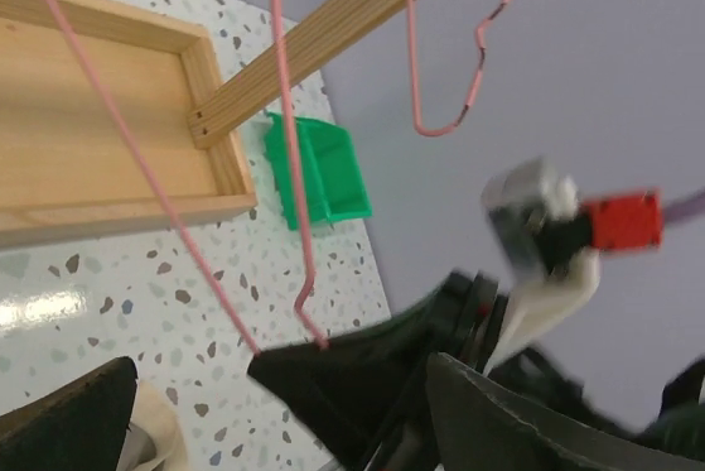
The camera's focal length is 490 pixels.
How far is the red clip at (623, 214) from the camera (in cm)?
14.8
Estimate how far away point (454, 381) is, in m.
0.123
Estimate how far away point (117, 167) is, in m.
0.529
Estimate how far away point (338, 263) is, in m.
0.808
